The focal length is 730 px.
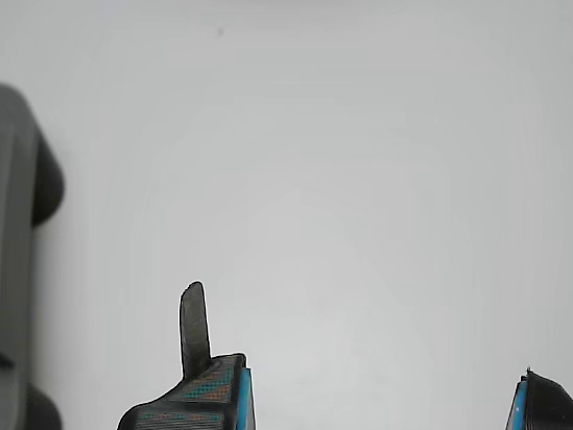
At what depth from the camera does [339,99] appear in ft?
1.110

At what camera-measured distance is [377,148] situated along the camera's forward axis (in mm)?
326

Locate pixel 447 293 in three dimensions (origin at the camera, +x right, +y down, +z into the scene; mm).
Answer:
(67, 33, 294)

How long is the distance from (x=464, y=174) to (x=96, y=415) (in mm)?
193

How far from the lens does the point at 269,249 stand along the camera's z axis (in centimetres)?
30.4

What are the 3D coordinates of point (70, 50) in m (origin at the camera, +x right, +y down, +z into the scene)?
(-0.116, -0.089, 0.358)

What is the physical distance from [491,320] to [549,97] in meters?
0.125

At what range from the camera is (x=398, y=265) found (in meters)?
0.300

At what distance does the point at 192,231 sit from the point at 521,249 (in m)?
0.143

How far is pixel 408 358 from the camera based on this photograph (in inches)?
11.10

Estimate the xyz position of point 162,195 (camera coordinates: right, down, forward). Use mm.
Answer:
(-55, -9, 317)

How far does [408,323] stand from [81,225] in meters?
0.149

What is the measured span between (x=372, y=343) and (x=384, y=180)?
2.98 inches

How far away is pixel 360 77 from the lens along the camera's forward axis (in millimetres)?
344

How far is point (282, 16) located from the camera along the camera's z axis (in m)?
0.363

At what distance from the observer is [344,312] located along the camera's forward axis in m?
0.291

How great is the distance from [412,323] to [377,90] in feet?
0.383

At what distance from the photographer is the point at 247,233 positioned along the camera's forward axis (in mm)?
308
